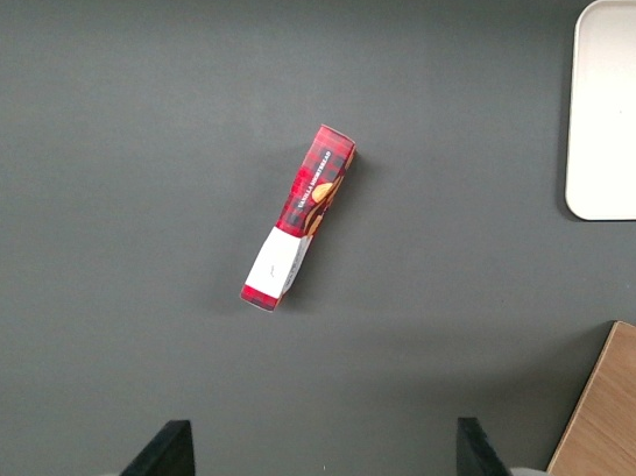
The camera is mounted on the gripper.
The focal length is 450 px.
Tell me whether the red tartan cookie box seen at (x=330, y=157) is above or below the gripper axis in the wrist view, and how far. Give it in millimetres. up by 124 millimeters
From where this photo was taken, how far away is the red tartan cookie box? Give it in millimetres. about 471 millimeters
